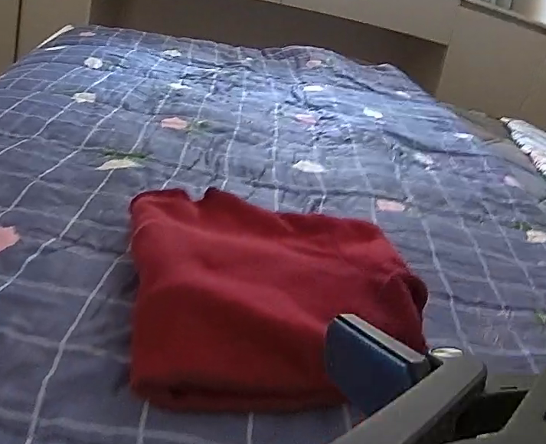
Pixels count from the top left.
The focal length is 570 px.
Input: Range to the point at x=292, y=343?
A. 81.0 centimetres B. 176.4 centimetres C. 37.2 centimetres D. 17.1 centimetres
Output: C.
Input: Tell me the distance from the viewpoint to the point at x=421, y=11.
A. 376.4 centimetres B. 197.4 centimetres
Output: B.
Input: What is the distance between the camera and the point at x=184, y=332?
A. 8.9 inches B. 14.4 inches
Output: B.
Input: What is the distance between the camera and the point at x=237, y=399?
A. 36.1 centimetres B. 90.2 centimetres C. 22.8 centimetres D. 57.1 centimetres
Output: A.
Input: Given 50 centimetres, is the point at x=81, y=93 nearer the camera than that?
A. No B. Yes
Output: A.
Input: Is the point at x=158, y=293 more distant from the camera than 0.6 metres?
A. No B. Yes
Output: A.
